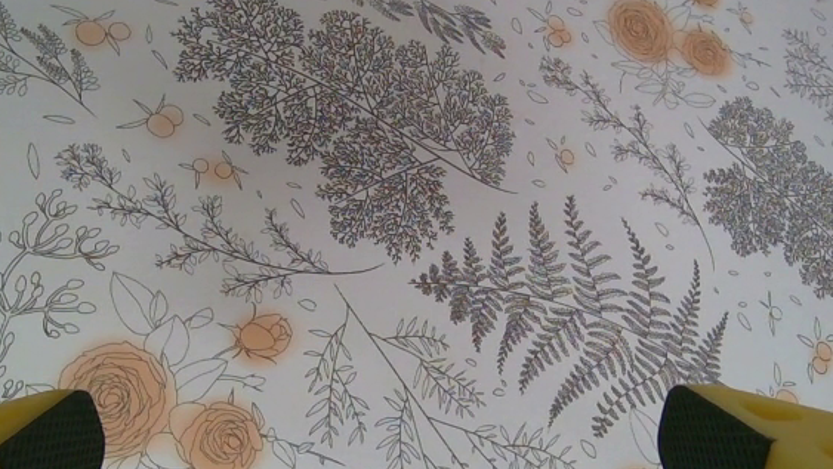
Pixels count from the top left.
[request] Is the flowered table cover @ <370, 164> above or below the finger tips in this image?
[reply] above
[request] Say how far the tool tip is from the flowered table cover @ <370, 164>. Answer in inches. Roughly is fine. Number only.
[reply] 6
